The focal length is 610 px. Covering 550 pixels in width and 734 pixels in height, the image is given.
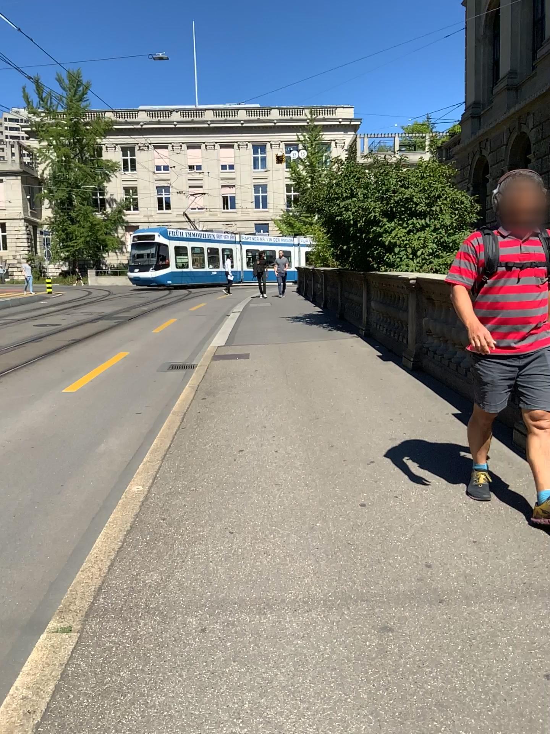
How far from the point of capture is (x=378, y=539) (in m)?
2.89

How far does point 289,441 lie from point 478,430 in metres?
1.37

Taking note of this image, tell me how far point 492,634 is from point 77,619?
5.10ft

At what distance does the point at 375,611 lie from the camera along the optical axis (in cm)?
232

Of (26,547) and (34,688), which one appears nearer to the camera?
(34,688)

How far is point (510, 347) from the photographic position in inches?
119

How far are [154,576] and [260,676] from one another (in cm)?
81

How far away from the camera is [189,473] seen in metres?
3.87

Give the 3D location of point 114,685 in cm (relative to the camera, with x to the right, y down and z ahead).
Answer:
(-53, 104, 199)

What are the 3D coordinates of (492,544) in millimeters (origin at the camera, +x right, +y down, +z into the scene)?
(980, 814, 2768)

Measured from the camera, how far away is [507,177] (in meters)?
2.87

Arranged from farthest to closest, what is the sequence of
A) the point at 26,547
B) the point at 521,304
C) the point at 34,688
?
the point at 26,547 → the point at 521,304 → the point at 34,688

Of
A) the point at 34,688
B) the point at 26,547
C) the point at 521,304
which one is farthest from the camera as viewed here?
the point at 26,547

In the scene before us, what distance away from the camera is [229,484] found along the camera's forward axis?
3.67 metres

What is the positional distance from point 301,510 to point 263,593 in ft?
2.73

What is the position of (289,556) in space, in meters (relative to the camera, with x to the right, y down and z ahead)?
(0.06, 0.86, 2.76)

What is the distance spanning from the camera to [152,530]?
10.2 feet

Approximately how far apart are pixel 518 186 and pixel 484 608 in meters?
1.85

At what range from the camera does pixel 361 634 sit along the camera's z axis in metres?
2.18

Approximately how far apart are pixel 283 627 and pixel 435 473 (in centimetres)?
181

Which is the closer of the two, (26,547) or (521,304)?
(521,304)

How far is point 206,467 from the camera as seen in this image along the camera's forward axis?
3965 millimetres
